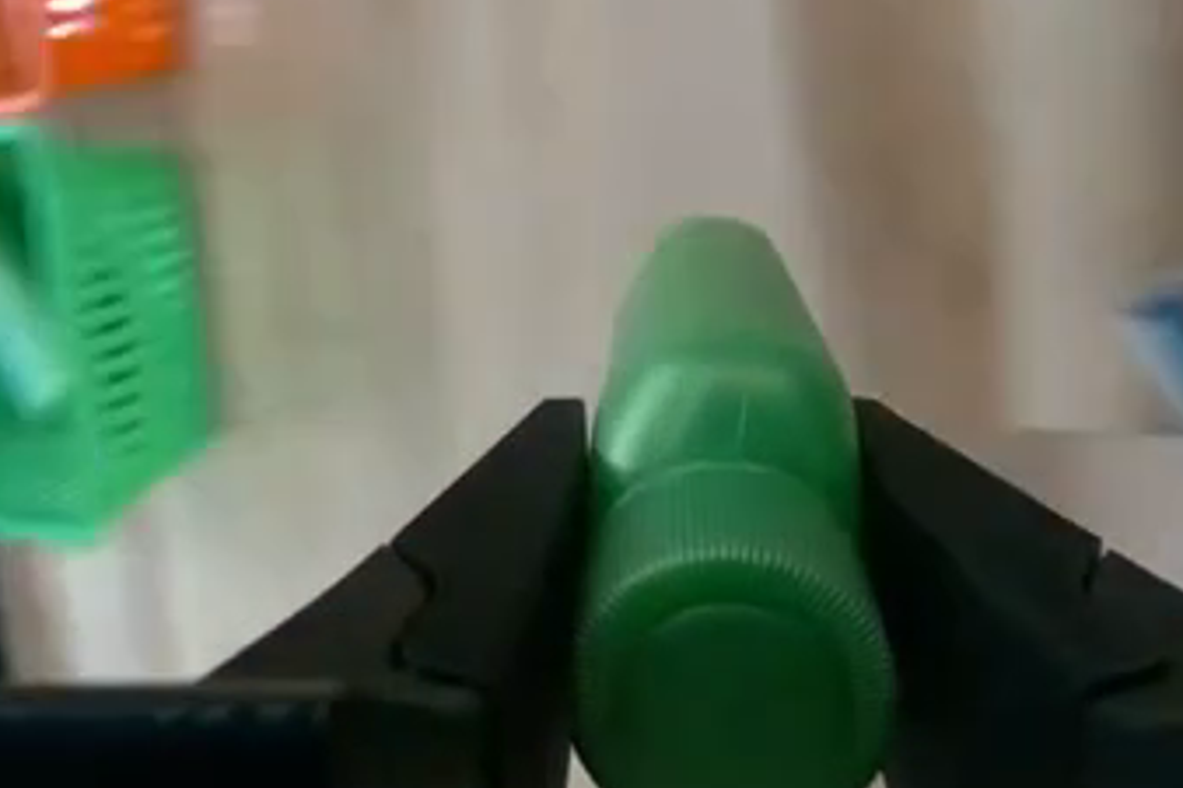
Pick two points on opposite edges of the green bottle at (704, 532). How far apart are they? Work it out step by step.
Physical size ≈ 1.8 cm
Endpoints: (596, 532), (855, 532)
Size in the image = 855 - 596 = 259 px
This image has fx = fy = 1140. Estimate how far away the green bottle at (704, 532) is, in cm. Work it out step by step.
Depth = focal length · physical size / size in the image = 1140 · 1.8 / 259 = 7.9 cm
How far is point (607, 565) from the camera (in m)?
0.08
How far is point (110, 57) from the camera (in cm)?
30.3
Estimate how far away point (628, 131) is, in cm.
26.7
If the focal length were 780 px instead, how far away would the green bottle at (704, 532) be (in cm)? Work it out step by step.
Depth = focal length · physical size / size in the image = 780 · 1.8 / 259 = 5.4 cm
